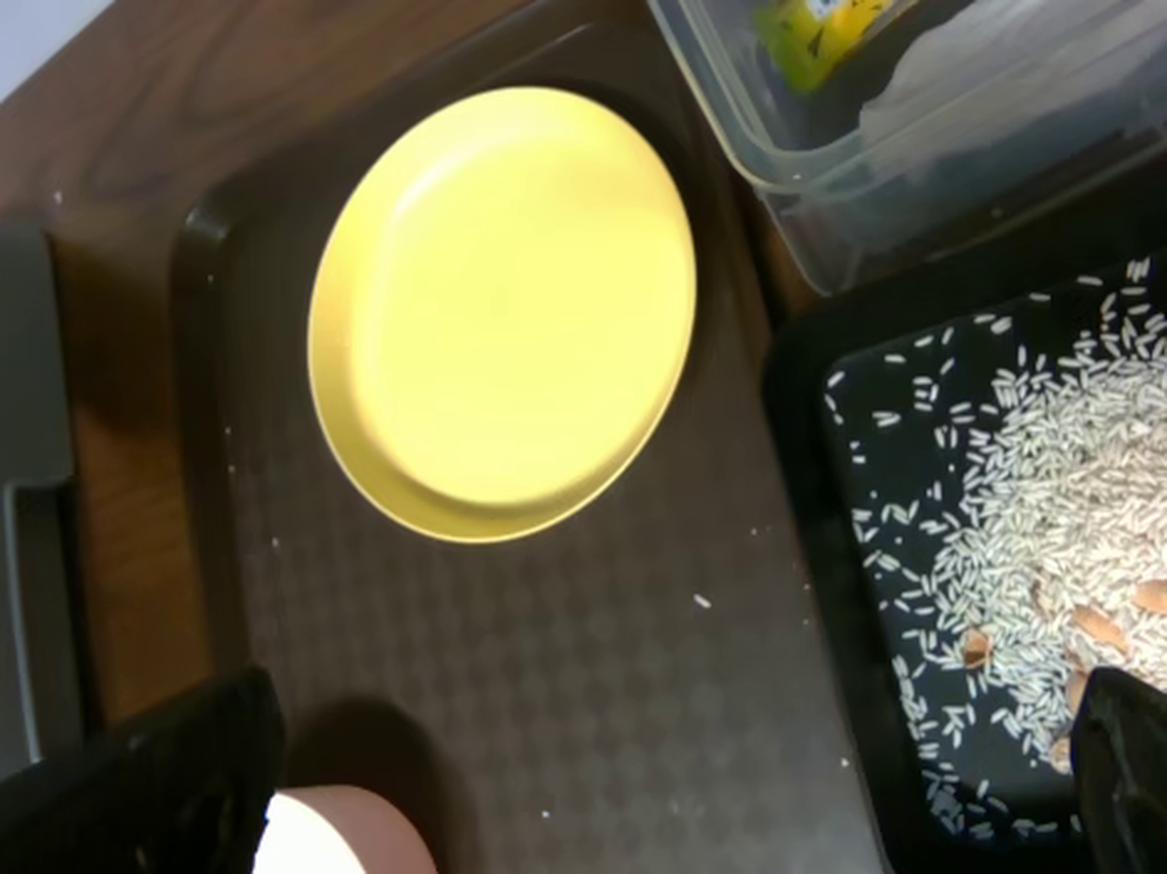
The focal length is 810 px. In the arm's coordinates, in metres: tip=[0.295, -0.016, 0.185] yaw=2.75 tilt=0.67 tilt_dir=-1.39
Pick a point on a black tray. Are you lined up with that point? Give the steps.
Black tray: at (1061, 248)
Going straight down, the gripper lands at: (893, 608)
Error right in the picture ≈ 0.055 m
Error up in the picture ≈ 0.115 m
Picture right, in the arm's axes = (cos(yaw), sin(yaw)) = (cos(2.75), sin(2.75)) = (-0.924, 0.382)
Picture up, in the arm's axes = (-sin(yaw), cos(yaw)) = (-0.382, -0.924)
Move = error right × picture right + error up × picture up = 0.055 × (-0.924, 0.382) + 0.115 × (-0.382, -0.924) = (-0.095, -0.085) m
Goal = tip + move = (0.295, -0.016) + (-0.095, -0.085) = (0.200, -0.101) m
Length of the move = √((-0.095)² + (-0.085)²) = 0.127 m
Lined up (within 0.02 m)? 0.127 ≥ 0.02, so no
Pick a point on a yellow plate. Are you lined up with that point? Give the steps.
Yellow plate: at (506, 293)
Going straight down, the gripper lands at: (893, 608)
Error right in the picture ≈ -0.153 m
Error up in the picture ≈ 0.124 m
Picture right, in the arm's axes = (cos(yaw), sin(yaw)) = (cos(2.75), sin(2.75)) = (-0.924, 0.382)
Picture up, in the arm's axes = (-sin(yaw), cos(yaw)) = (-0.382, -0.924)
Move = error right × picture right + error up × picture up = -0.153 × (-0.924, 0.382) + 0.124 × (-0.382, -0.924) = (0.094, -0.173) m
Goal = tip + move = (0.295, -0.016) + (0.094, -0.173) = (0.389, -0.189) m
Length of the move = √(0.094² + (-0.173)²) = 0.197 m
Lined up (within 0.02 m)? 0.197 ≥ 0.02, so no
